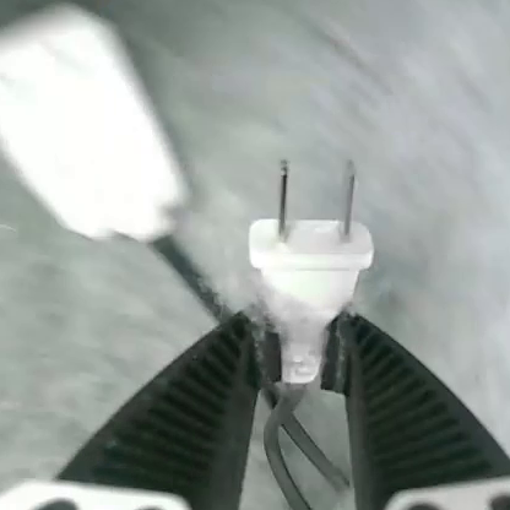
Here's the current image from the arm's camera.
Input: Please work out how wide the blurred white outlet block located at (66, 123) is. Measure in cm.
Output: About 4.0 centimeters
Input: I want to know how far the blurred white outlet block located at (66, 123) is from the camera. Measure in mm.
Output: About 145 millimeters
